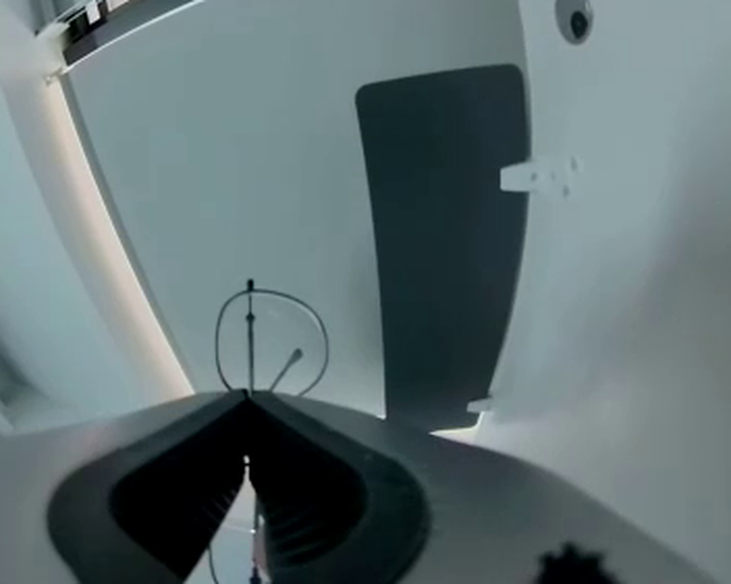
Query: how far apart the surface at (428, 337) and the surface at (443, 416)
Result: About 291 mm apart.
Query: Give the depth of the surface at (239, 44) relative to the camera.
Result: It's about 471 mm away.
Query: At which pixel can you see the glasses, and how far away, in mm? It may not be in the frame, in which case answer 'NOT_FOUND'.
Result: NOT_FOUND
